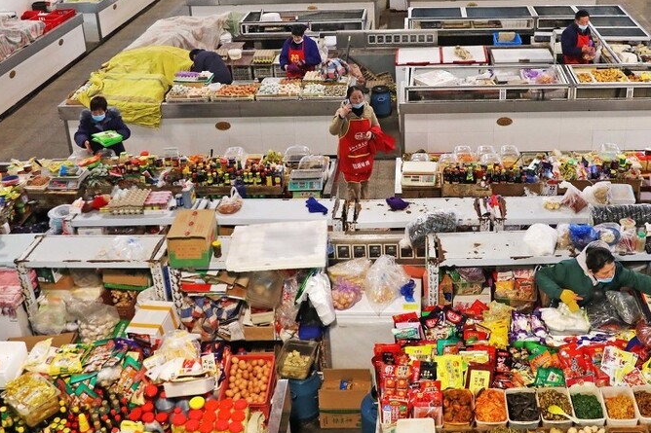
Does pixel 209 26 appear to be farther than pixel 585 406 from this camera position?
Yes

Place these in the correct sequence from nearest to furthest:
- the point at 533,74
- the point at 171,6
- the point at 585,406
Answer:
1. the point at 585,406
2. the point at 533,74
3. the point at 171,6

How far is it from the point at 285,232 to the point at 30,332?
2278mm

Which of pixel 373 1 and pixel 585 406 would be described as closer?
pixel 585 406

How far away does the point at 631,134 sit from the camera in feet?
31.9

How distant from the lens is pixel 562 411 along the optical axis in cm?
497

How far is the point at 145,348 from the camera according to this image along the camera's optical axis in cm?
591

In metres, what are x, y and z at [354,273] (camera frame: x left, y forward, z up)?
(-0.25, 6.38, -0.47)

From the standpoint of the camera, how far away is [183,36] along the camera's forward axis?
13048 mm

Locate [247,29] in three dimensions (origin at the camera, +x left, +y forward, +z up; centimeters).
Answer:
(138, 1319, 329)

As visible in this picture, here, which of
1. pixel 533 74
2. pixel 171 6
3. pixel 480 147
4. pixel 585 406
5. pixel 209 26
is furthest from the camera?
pixel 171 6

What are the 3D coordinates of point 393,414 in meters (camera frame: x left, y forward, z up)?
(-0.46, 5.13, -1.30)

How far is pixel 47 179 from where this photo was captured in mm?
7888

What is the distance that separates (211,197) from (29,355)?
2644 mm

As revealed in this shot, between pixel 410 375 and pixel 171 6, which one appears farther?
pixel 171 6

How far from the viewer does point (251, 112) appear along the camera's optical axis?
10345 millimetres

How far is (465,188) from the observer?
296 inches

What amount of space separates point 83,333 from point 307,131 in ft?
15.7

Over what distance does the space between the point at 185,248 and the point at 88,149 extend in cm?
319

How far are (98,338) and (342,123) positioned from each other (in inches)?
133

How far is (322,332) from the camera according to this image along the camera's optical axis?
6.29 metres

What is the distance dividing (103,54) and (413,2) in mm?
6650

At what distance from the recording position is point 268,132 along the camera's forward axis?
10.5 meters
